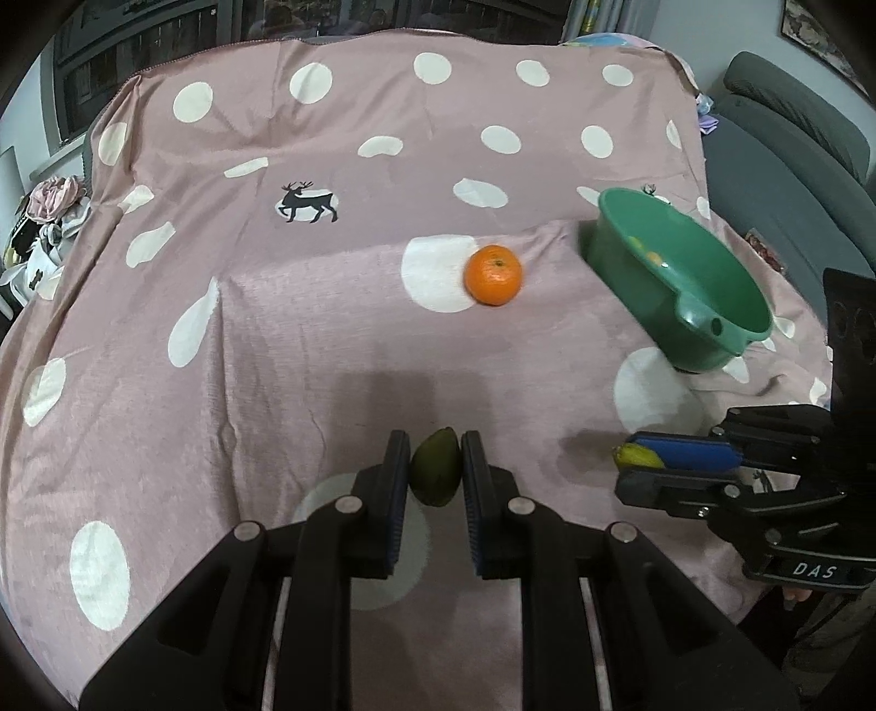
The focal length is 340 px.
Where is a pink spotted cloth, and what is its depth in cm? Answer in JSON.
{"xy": [226, 349], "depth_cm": 17.0}
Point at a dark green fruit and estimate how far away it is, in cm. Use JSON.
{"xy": [436, 465], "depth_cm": 11.1}
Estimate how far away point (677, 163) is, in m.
0.47
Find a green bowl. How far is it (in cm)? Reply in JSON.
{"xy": [719, 322], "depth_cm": 16.9}
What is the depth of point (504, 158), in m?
0.45
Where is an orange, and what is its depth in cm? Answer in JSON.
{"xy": [494, 272], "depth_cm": 23.0}
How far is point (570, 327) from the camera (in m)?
0.23
